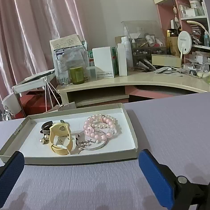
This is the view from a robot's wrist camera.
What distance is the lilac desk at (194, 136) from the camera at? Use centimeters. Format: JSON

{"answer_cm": 25.9}

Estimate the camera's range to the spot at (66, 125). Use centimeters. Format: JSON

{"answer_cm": 30.0}

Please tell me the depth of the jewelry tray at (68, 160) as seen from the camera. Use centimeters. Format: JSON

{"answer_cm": 22.3}

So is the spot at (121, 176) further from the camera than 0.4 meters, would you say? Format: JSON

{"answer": false}

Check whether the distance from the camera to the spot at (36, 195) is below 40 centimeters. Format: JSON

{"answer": true}

